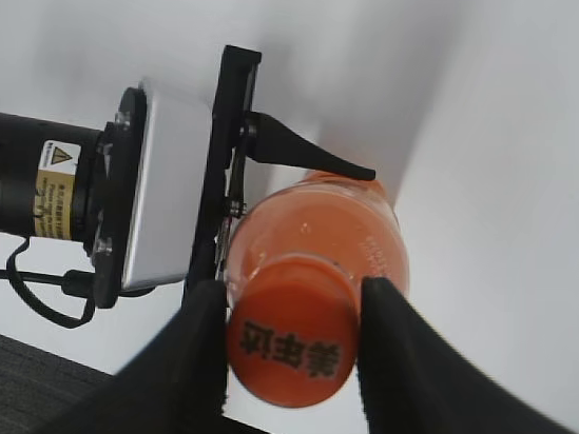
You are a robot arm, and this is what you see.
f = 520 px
Input: camera to the cap @ (292, 342) longer than camera to point (257, 124)? Write 1 for yes and 0 for no.
Output: 0
Input: the depth at point (222, 86)? [centimetres]
Output: 26.0 centimeters
Input: What's the depth of point (573, 224) in this frame? [centimetres]
Output: 32.3 centimeters
Input: the depth at point (56, 175)? [centimetres]
Output: 23.4 centimeters
Input: How much more depth does point (59, 399) have than point (215, 275)? [centimetres]
Output: 96.2 centimeters
